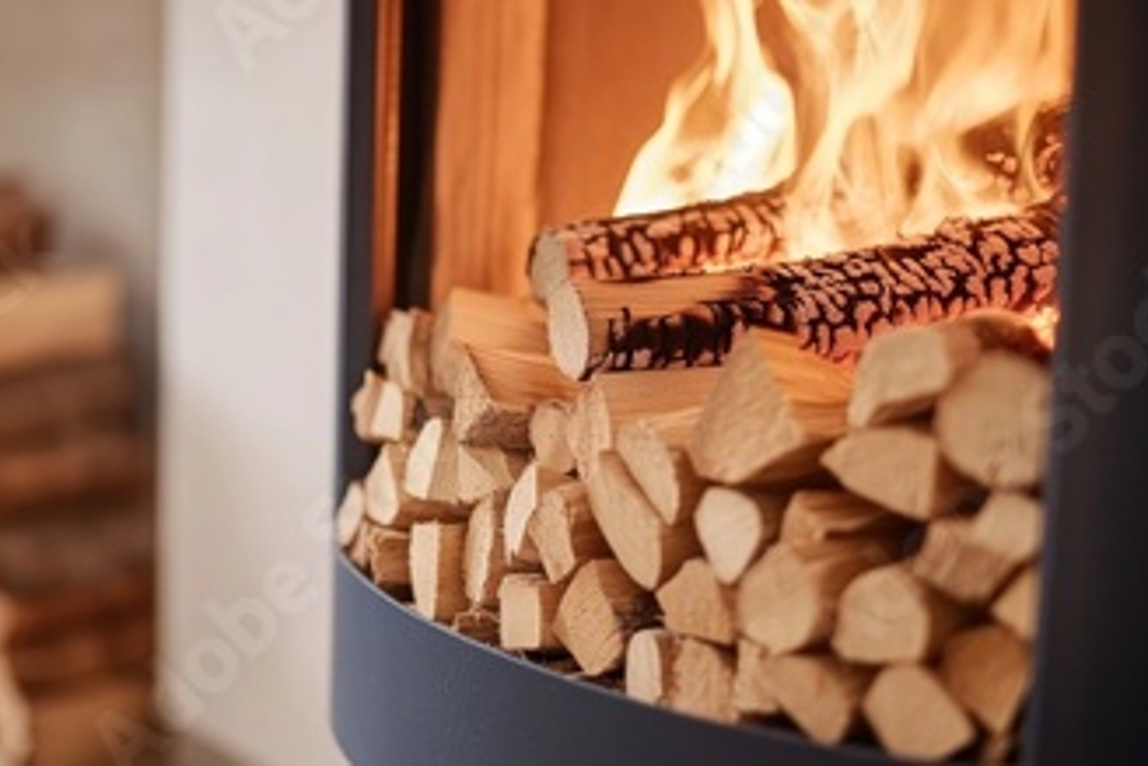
For the log: distance between the burning log at (754, 222) and the light wooden log at (810, 295)?
Answer: Roughly 0.10 m in a straight line.
What distance separates point (533, 96) from point (684, 624)?
Answer: I'd say 0.35 m.
Quick one: depth of the burning log at (754, 222)?
Answer: About 1.67 m.
Say how far point (302, 306) is from point (1100, 313).
Answer: About 0.85 m.
How far from the camera would you say the light wooden log at (810, 295) is?
Answer: 1.58 m.
What is the depth value of point (1100, 313)?
Answer: Point (1100, 313) sits about 1.34 m away.
